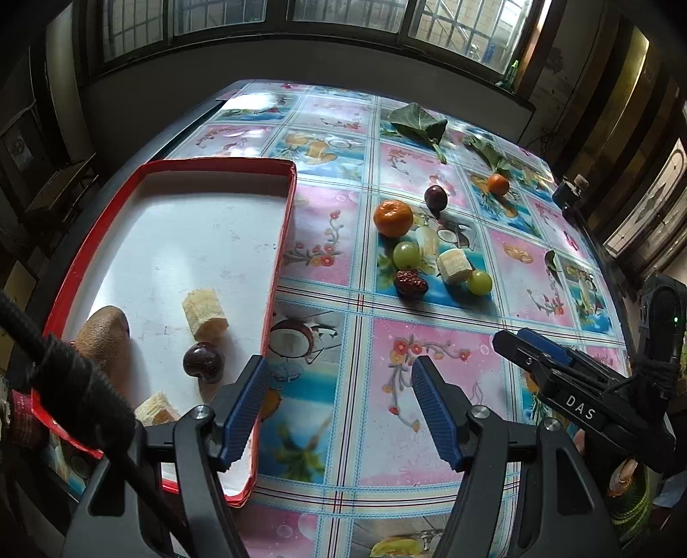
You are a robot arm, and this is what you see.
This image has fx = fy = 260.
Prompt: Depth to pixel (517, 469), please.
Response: 14.3 centimetres

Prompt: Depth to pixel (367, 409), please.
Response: 16.5 centimetres

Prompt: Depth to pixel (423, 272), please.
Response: 23.6 centimetres

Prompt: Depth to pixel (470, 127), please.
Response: 45.8 centimetres

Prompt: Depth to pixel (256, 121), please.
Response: 36.0 centimetres

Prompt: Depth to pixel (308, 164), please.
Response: 30.3 centimetres

